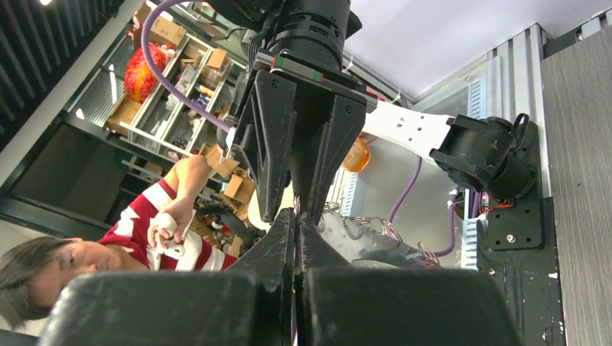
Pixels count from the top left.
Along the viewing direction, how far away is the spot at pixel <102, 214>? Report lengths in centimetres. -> approximately 344.9 centimetres
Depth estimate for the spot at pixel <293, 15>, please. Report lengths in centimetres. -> approximately 22.0 centimetres
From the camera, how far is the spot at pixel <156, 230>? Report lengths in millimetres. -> approximately 818 millimetres
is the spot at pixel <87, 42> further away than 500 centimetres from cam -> nope
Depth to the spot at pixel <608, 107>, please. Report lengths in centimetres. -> approximately 39.2 centimetres
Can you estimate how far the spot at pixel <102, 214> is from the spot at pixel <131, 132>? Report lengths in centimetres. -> approximately 102.3 centimetres
